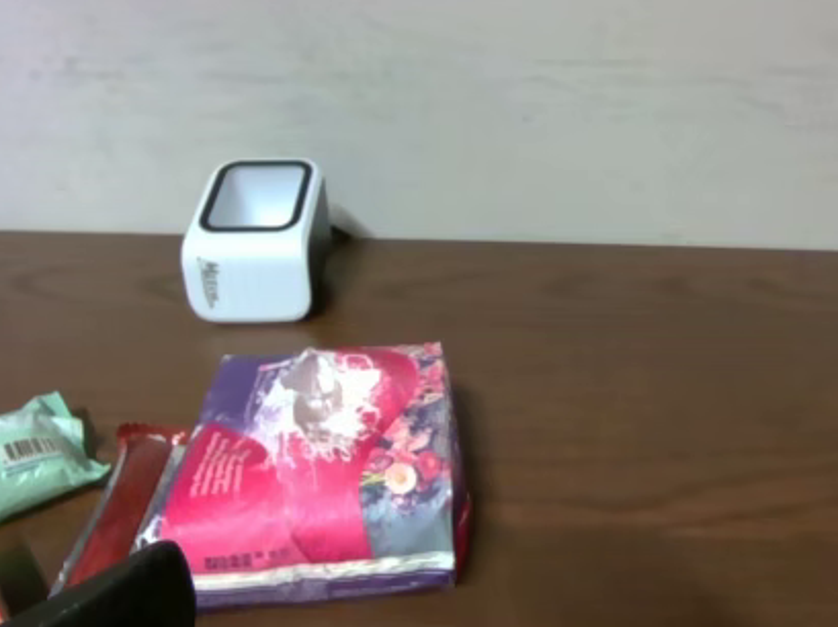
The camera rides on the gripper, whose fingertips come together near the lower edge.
| the glossy red plastic packet located at (x=150, y=445) or the white box-shaped barcode scanner located at (x=257, y=242) closer to end-of-arm tool | the glossy red plastic packet |
